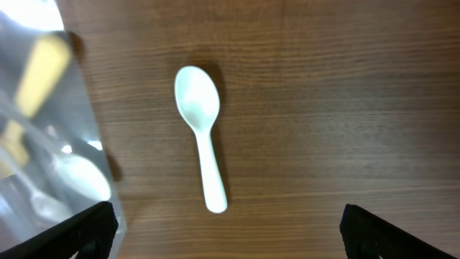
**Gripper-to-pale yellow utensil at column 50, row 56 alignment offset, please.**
12.3 cm left; 5.0 cm up

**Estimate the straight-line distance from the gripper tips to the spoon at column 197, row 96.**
~10.1 cm

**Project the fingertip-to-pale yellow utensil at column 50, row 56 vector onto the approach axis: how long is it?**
~9.3 cm

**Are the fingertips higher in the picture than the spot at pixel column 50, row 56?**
no

